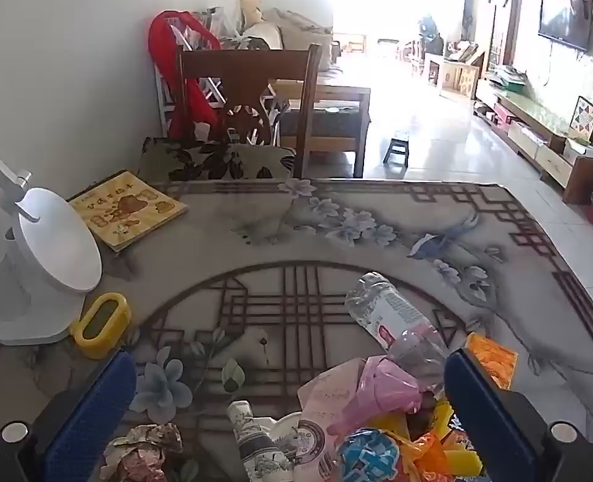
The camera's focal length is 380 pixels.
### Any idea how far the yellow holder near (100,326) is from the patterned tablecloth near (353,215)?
~422 mm.

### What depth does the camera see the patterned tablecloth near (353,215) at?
~624 mm.

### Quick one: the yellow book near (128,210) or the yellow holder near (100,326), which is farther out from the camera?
The yellow book.

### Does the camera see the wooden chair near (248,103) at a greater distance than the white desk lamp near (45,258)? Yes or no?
Yes.

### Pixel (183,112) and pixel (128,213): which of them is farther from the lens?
Pixel (183,112).

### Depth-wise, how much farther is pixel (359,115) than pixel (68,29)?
~1531 mm.

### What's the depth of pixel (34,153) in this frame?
~537 mm.

